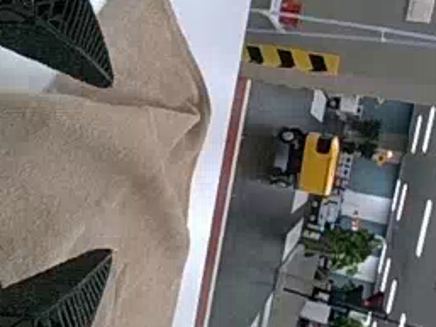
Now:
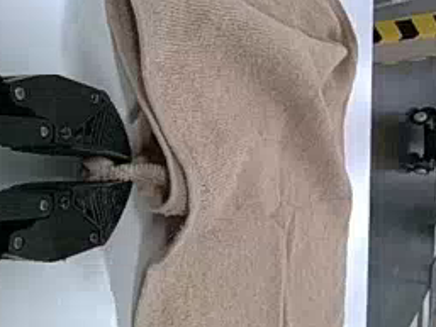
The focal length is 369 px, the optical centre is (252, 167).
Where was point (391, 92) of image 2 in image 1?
[268, 108]
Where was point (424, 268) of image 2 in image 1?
[272, 271]
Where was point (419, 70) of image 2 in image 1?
[294, 94]
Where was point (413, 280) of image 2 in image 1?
[260, 282]
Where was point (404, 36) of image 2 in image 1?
[283, 64]
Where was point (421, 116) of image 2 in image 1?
[289, 135]
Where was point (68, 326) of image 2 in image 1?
out of view
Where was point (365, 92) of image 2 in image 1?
[223, 131]
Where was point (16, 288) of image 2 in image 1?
out of view
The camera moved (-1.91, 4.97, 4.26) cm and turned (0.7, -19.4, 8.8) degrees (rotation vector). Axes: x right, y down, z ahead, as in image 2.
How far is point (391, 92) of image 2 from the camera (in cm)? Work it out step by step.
Match in image 1: (268, 108)
Lens distortion: small
Without the rotation = (268, 108) rotated by (-0.7, 19.4, -8.8) degrees = (390, 97)
Disparity in y = 97 - 92 = 5 px, too small to triangulate
Estimated depth ~ 371.8 cm
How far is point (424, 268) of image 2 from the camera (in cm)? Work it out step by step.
Match in image 1: (272, 271)
Lens distortion: small
Without the rotation = (272, 271) rotated by (-0.7, 19.4, -8.8) degrees = (423, 270)
Disparity in y = 270 - 268 = 2 px, too small to triangulate
Estimated depth ~ 564.3 cm
